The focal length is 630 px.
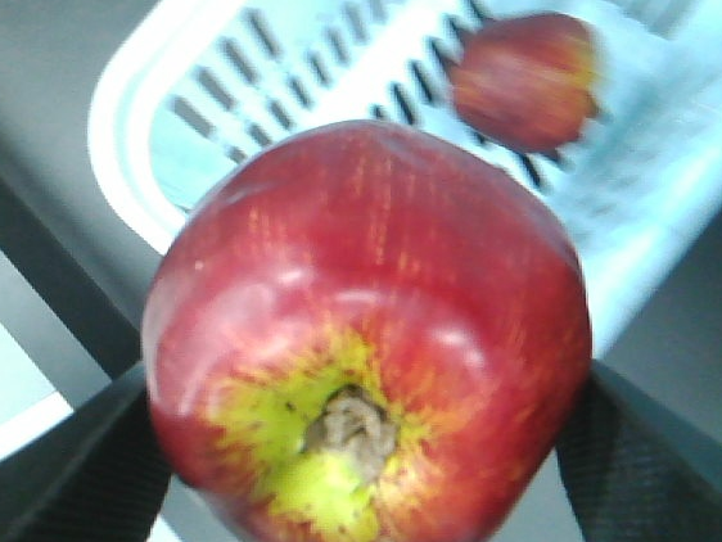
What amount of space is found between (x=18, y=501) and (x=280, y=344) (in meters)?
0.034

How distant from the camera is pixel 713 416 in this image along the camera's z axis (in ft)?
1.189

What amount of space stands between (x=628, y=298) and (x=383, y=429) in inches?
6.99

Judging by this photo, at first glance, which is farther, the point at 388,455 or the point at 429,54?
the point at 429,54

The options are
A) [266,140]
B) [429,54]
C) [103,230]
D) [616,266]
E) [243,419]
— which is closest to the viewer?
[243,419]

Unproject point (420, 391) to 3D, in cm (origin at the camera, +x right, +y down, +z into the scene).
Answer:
(0.8, 1.7, 8.9)

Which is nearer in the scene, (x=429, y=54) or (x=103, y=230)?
(x=429, y=54)

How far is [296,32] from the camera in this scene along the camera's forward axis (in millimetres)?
290

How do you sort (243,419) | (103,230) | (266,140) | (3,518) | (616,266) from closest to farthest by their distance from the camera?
(3,518) < (243,419) < (616,266) < (266,140) < (103,230)

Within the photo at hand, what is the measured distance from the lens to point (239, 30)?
0.862ft

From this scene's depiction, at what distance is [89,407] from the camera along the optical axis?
0.098m

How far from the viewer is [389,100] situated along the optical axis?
366 mm

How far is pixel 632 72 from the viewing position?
35.3 centimetres

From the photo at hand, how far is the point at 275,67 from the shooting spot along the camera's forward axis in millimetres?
296

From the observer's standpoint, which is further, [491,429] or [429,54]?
[429,54]

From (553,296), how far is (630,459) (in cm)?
2.5

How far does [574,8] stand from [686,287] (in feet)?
0.566

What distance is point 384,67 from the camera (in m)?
0.362

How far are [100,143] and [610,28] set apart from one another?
0.277 m

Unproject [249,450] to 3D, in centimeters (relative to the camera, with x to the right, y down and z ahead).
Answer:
(-1.5, 2.5, 8.9)

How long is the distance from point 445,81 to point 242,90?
0.129 metres

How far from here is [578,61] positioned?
0.300 metres

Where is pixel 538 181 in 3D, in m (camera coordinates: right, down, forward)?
(0.100, -0.050, 0.355)
